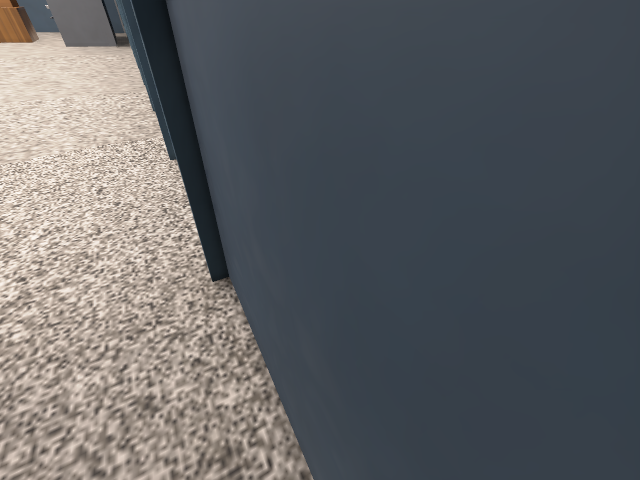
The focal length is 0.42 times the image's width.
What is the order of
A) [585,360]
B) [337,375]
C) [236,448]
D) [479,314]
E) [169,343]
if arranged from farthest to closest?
[169,343] → [236,448] → [337,375] → [479,314] → [585,360]

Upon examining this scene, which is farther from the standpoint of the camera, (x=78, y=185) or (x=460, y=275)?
(x=78, y=185)

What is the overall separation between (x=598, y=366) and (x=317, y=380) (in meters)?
0.257

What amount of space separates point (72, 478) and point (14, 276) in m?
0.655

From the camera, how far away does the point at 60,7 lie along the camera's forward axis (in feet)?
13.971

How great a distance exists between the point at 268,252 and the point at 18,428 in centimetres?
66.4

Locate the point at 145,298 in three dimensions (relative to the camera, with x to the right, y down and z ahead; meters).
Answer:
(-0.487, 0.163, 0.790)

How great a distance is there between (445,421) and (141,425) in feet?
2.162

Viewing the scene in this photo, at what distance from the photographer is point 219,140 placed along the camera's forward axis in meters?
0.388

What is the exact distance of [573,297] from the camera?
2.53 inches

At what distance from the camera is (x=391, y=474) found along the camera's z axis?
18.6cm

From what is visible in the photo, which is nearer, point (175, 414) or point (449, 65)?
point (449, 65)

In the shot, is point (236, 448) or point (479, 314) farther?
point (236, 448)

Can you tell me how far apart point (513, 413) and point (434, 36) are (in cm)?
11.3

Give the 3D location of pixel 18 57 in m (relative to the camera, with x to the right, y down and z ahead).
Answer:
(-3.825, -2.315, 3.593)

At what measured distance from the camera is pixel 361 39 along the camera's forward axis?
10.0 centimetres

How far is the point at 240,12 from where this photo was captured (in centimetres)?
19.2

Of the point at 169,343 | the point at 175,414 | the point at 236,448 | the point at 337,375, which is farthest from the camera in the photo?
the point at 169,343

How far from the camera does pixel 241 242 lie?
0.468 meters

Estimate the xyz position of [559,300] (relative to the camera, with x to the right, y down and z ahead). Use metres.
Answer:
(0.057, 0.014, 0.067)

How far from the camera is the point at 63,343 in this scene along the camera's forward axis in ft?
2.224

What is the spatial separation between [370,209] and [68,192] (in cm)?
153.6

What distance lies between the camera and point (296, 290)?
26.1 cm
